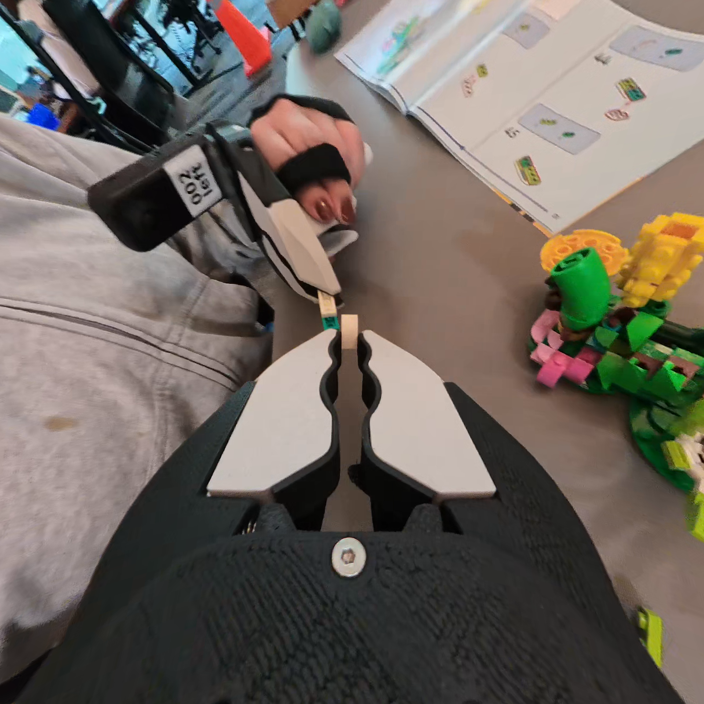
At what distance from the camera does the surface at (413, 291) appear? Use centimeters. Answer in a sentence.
From where the picture was taken, the surface at (413, 291) is about 20.8 centimeters away.
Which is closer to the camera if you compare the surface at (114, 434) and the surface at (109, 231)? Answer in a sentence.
When the surface at (114, 434) and the surface at (109, 231) are compared by distance to the camera, the closer is the surface at (114, 434).
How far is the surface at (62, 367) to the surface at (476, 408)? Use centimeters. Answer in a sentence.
The straight-line distance between the surface at (62, 367) and the surface at (476, 408) is 24.5 centimeters.
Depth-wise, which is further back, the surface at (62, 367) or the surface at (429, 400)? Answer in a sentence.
Of the surface at (62, 367) and the surface at (429, 400), the more distant from the viewpoint is the surface at (62, 367).
